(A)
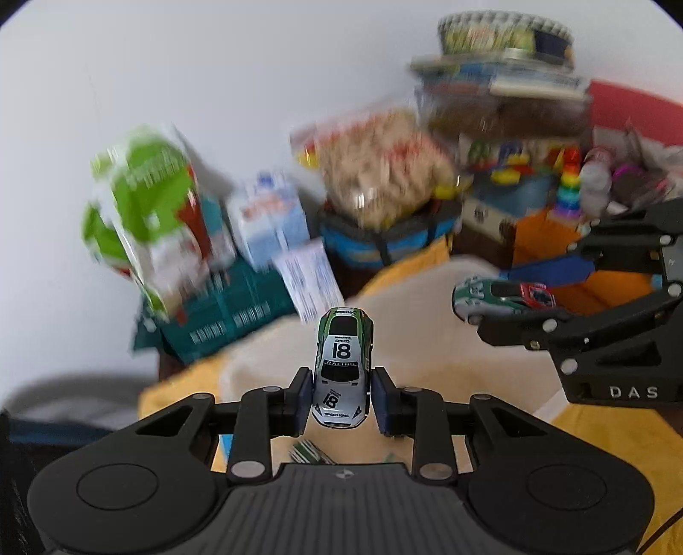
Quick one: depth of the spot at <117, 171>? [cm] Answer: 35.7
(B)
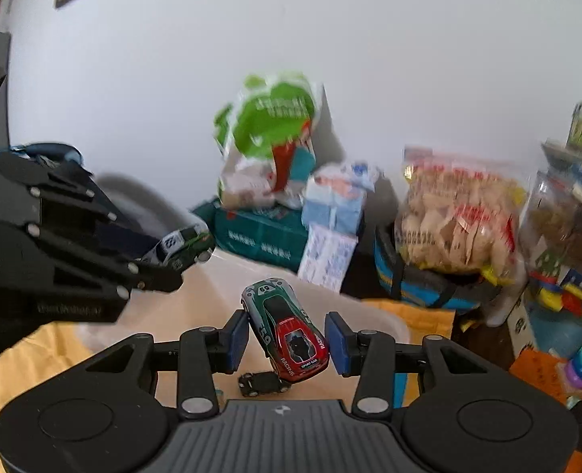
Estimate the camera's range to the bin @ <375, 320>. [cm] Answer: 27.1
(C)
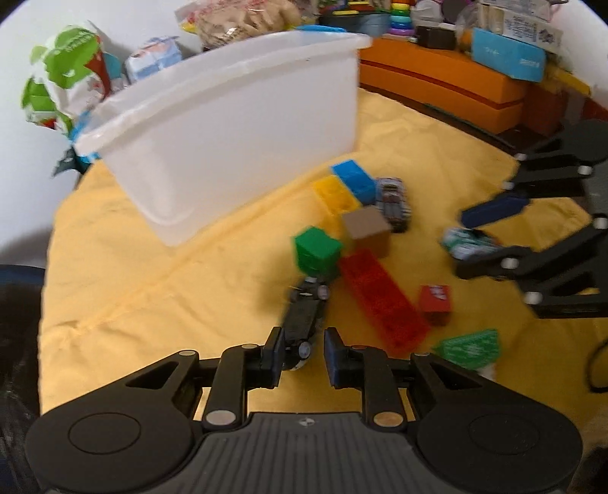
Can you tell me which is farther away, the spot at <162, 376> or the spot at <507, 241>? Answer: spot at <507, 241>
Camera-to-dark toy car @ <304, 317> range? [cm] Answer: 15.4
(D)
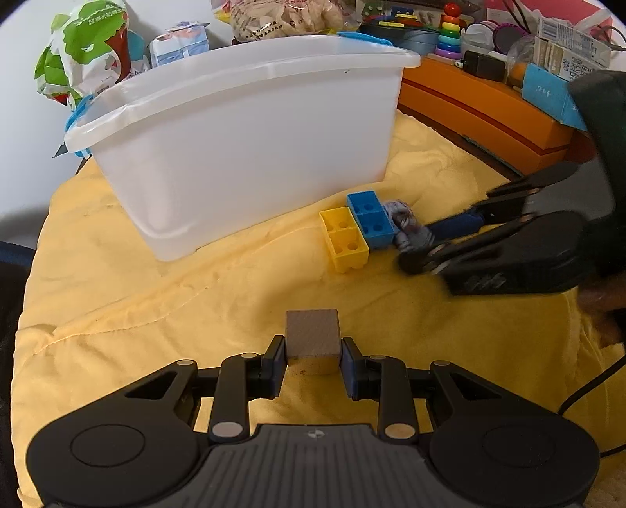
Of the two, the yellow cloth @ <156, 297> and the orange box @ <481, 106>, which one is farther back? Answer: orange box
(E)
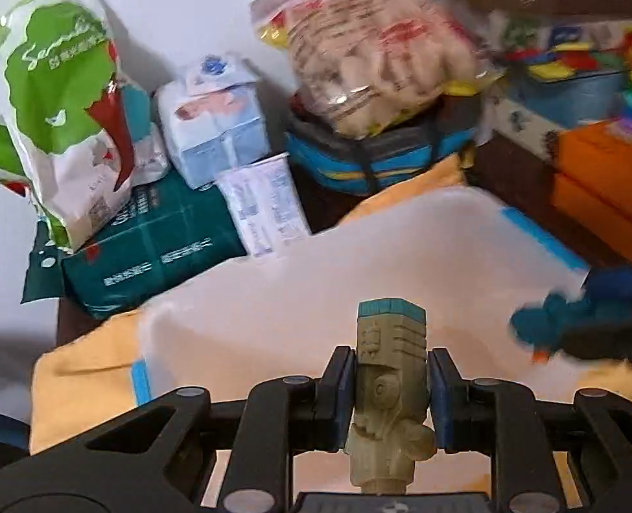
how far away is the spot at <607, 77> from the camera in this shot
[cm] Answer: 49.0
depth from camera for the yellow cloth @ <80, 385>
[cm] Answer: 43.6
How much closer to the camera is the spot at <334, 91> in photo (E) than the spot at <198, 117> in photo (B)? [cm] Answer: 18.1
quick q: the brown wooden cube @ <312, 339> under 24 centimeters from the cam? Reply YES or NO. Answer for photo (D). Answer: YES.
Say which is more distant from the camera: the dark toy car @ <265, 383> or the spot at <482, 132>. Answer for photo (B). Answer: spot at <482, 132>
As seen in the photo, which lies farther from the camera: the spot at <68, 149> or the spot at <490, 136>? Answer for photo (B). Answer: spot at <68, 149>
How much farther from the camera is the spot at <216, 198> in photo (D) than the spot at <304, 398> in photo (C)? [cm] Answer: 4.9
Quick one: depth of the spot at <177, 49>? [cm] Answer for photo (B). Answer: 62.9
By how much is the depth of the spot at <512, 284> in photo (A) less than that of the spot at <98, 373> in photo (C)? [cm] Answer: 2.5
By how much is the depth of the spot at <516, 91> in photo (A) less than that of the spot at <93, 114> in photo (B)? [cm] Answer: 50.9
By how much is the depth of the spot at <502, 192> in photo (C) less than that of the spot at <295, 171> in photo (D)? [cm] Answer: 6.8
